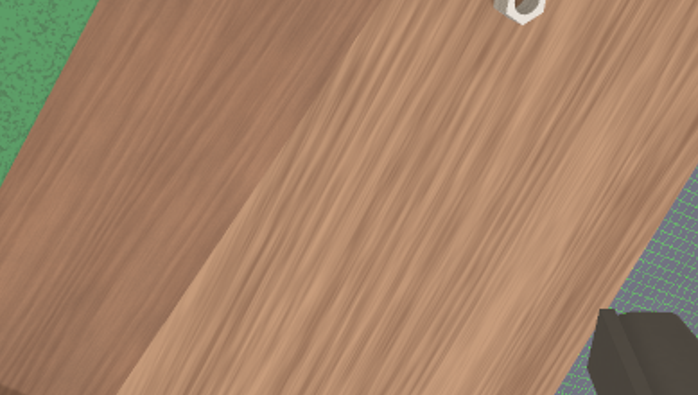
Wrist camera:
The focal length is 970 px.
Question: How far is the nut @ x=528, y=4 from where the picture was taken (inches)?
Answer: 14.0 inches

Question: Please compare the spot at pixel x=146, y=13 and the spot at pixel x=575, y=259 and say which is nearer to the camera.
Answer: the spot at pixel x=146, y=13

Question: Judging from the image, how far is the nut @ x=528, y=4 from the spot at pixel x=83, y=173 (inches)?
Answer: 6.7 inches

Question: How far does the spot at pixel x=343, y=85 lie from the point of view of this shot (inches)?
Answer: 13.4 inches

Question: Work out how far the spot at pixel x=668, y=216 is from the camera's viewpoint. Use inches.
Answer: 55.0 inches

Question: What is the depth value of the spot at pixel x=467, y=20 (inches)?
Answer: 13.9 inches

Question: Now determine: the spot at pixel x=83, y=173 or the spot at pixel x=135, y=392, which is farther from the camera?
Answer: the spot at pixel x=135, y=392

